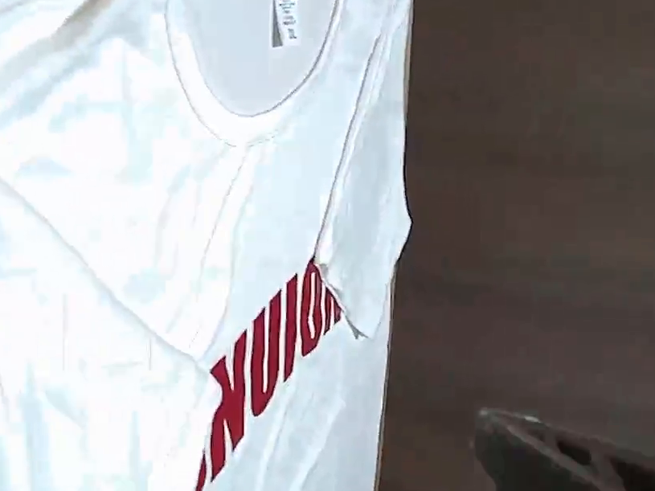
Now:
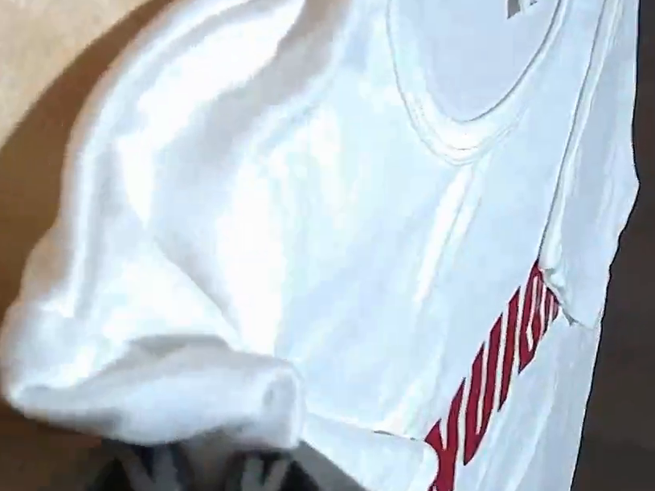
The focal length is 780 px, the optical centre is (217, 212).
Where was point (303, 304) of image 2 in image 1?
[105, 197]
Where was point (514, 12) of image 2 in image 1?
[278, 43]
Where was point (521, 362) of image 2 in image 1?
[304, 346]
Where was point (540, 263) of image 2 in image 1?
[316, 259]
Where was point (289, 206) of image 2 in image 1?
[95, 116]
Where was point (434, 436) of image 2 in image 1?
[219, 371]
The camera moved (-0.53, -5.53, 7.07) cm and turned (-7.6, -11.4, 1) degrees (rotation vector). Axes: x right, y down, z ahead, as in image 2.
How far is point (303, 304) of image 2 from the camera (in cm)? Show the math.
Same point in image 1: (105, 197)
Lens distortion: small
With the camera's turn undone = (105, 197) rotated by (7.6, 11.4, -1) degrees = (260, 93)
Disparity in y = 93 − 304 = -211 px
Pixels from centre = 93 − 212 = -119 px
Depth = (focal length × move down − pixels from centre × move ahead) ÷ disparity = (780 × (-5.53) − (-119) × 7.07) ÷ (-211) = (-4313.4 − (-841.33)) ÷ (-211) = -3472.07 ÷ (-211) = 16.5 cm
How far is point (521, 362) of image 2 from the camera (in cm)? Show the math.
Same point in image 1: (304, 346)
Lens distortion: small
With the camera's turn undone = (304, 346) rotated by (7.6, 11.4, -1) degrees = (466, 241)
Disparity in y = 241 − 362 = -121 px
Pixels from centre = 241 − 212 = 29 px
Depth = (focal length × move down − pixels from centre × move ahead) ÷ disparity = (780 × (-5.53) − 29 × 7.07) ÷ (-121) = (-4313.4 − 205.03) ÷ (-121) = -4518.43 ÷ (-121) = 37.3 cm
